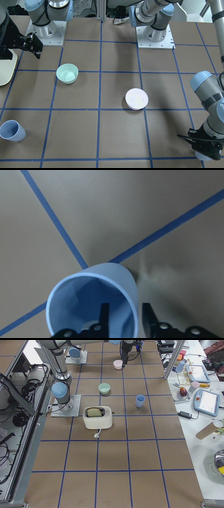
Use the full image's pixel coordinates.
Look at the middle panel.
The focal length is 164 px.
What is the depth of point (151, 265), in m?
0.23
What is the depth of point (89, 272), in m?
0.15
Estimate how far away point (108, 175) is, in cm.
21.6
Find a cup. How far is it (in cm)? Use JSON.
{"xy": [92, 310], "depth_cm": 20.8}
